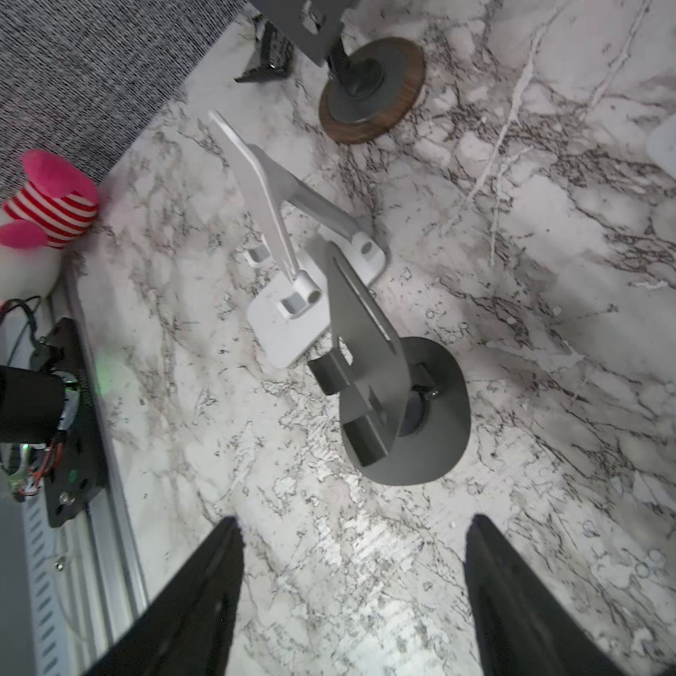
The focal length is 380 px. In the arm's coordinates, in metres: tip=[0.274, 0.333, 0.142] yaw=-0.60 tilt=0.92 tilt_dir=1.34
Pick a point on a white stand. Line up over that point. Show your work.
White stand: pixel (290, 308)
Going straight down, the gripper lands at: (451, 507)
Error right in the picture ≈ -0.080 m
Error up in the picture ≈ 0.108 m
Picture right, in the arm's axes = (cos(yaw), sin(yaw)) = (cos(-0.60), sin(-0.60)) = (0.825, -0.565)
Picture up, in the arm's axes = (-sin(yaw), cos(yaw)) = (0.565, 0.825)
Move = error right * picture right + error up * picture up = -0.080 * (0.825, -0.565) + 0.108 * (0.565, 0.825) = (-0.005, 0.134) m
Goal = tip + move = (0.274, 0.333) + (-0.005, 0.134) = (0.269, 0.467) m
Length of the move = sqrt((-0.005)^2 + 0.134^2) = 0.134 m
Already lined up (within 0.02 m)? 0.134 >= 0.02, so no
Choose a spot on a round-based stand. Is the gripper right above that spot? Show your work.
Round-based stand: pixel (357, 118)
Going straight down, the gripper lands at: (451, 507)
Error right in the picture ≈ -0.043 m
Error up in the picture ≈ 0.267 m
Picture right, in the arm's axes = (cos(yaw), sin(yaw)) = (cos(-0.60), sin(-0.60)) = (0.825, -0.565)
Picture up, in the arm's axes = (-sin(yaw), cos(yaw)) = (0.565, 0.825)
Move = error right * picture right + error up * picture up = -0.043 * (0.825, -0.565) + 0.267 * (0.565, 0.825) = (0.115, 0.245) m
Goal = tip + move = (0.274, 0.333) + (0.115, 0.245) = (0.389, 0.578) m
Length of the move = sqrt(0.115^2 + 0.245^2) = 0.271 m
Lined up (within 0.02 m)? 0.271 >= 0.02, so no
